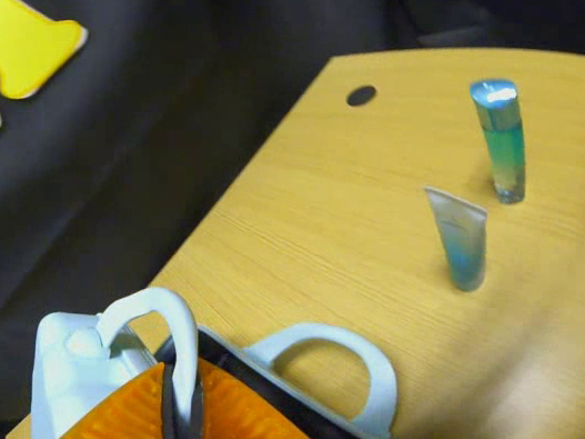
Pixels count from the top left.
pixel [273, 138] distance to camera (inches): 23.5
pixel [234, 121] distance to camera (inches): 22.3
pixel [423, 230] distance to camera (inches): 13.8
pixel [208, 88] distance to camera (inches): 20.2
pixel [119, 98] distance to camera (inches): 16.5
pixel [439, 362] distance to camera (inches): 10.3
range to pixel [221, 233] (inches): 20.2
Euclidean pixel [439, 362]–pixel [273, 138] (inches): 18.5
